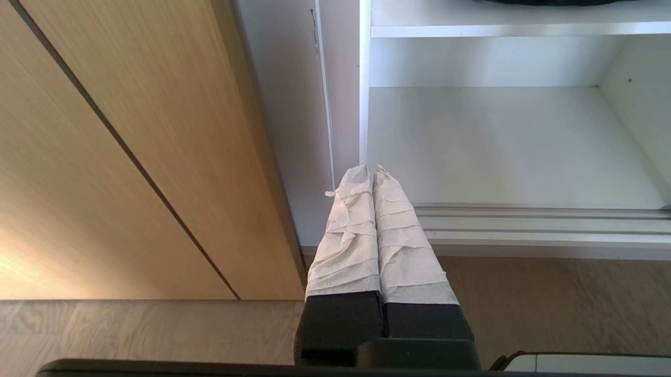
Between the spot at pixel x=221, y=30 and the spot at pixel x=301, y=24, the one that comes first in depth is the spot at pixel x=221, y=30.
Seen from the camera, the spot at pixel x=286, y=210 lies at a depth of 54.5 centimeters.
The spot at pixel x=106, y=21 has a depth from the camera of 27.1 centimeters.
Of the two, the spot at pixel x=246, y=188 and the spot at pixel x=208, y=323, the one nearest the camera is the spot at pixel x=246, y=188.
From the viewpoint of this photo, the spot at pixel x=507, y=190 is 87.1 centimeters away.
